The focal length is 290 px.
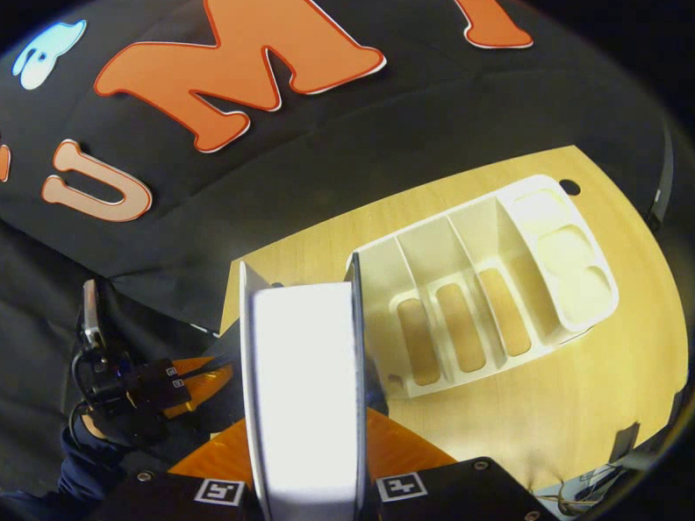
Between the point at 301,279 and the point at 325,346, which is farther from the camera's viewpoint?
the point at 301,279

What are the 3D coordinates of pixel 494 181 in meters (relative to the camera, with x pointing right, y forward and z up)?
(0.351, 0.579, 0.215)

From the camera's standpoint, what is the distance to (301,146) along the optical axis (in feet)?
1.566

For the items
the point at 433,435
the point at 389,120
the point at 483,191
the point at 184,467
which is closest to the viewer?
the point at 184,467

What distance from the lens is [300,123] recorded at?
16.71 inches

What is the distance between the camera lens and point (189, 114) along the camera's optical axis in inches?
13.48

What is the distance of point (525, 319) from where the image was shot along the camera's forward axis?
403 mm

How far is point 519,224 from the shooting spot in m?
0.329

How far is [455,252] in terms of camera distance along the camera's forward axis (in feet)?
1.470

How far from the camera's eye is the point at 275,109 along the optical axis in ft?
1.253

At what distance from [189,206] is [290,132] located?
0.313m

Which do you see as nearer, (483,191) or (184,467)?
(184,467)

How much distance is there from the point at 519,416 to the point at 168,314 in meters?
1.238

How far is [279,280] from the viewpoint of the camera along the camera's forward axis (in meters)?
0.732

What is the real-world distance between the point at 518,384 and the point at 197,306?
3.820 feet

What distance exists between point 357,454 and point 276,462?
2.7cm

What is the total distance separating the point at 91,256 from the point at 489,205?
1.051 metres

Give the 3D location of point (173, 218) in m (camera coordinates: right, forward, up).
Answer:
(-0.418, 0.590, 0.128)

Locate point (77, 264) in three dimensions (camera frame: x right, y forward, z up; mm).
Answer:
(-918, 640, 19)

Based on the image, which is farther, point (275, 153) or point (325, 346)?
point (275, 153)

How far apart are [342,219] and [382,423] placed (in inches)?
26.22

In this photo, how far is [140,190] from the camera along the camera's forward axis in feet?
1.538

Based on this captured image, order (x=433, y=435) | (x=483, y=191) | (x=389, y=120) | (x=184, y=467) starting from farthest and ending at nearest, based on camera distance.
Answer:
1. (x=483, y=191)
2. (x=389, y=120)
3. (x=433, y=435)
4. (x=184, y=467)
